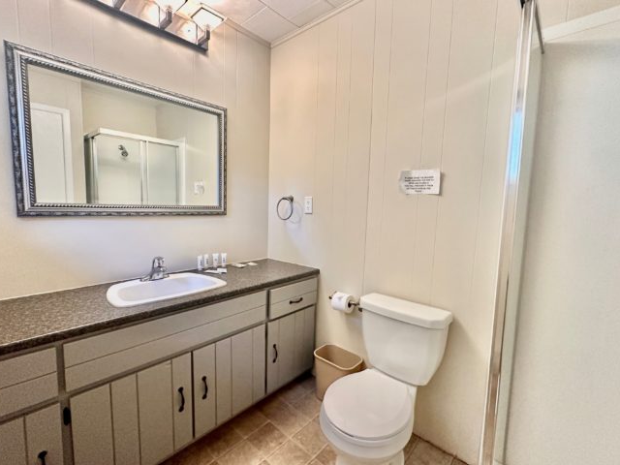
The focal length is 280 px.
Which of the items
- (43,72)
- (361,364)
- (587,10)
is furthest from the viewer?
(361,364)

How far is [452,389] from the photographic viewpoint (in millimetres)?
1491

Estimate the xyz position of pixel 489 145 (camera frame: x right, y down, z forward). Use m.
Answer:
(0.85, -0.41, 1.34)

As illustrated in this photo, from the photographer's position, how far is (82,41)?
4.69 ft

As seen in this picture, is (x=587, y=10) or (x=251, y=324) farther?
(x=251, y=324)

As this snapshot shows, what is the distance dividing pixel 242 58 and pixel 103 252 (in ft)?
5.41

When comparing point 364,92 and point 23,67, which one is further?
point 364,92

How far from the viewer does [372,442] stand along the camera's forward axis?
3.51 ft

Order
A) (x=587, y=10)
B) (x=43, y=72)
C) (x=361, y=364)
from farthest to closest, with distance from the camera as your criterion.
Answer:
1. (x=361, y=364)
2. (x=43, y=72)
3. (x=587, y=10)

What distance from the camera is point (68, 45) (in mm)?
1388

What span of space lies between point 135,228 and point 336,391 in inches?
57.2

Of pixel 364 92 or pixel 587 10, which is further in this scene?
pixel 364 92

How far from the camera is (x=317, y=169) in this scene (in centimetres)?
203

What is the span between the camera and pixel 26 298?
51.7 inches

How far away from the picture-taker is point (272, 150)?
7.62ft

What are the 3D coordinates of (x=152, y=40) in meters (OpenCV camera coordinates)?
(-0.95, -1.16, 1.68)

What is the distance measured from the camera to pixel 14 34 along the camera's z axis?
1.25m

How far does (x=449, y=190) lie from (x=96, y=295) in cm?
187

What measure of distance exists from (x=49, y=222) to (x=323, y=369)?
1.74 metres

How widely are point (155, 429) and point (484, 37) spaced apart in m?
2.39

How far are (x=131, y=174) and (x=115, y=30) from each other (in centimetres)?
78

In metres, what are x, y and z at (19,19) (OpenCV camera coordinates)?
(-1.32, -0.97, 1.26)

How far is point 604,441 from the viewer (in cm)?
112
